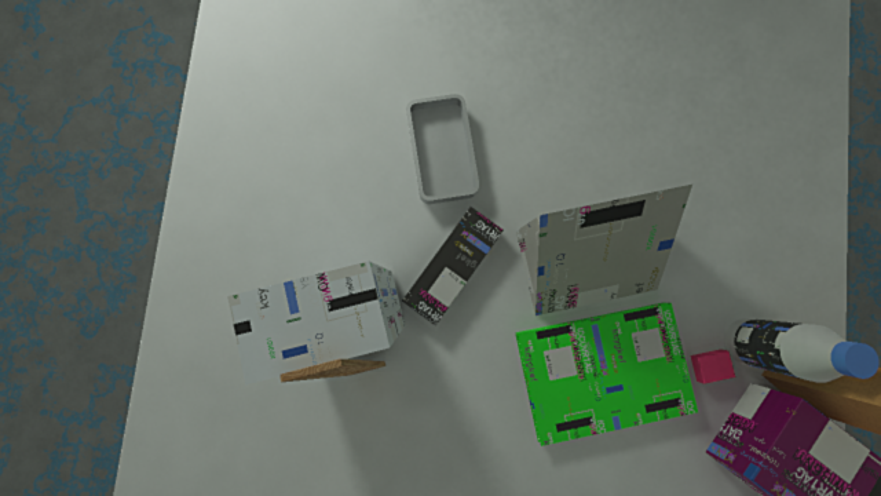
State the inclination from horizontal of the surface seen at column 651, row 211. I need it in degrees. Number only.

47

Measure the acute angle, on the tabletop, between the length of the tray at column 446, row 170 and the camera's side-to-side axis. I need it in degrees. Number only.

81

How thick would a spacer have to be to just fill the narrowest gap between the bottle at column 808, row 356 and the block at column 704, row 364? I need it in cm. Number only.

0.7

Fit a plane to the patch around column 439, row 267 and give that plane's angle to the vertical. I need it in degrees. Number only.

90

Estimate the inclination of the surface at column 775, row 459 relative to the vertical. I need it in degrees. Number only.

90

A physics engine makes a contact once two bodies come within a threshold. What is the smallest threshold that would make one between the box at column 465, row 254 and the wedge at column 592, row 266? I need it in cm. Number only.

1.8

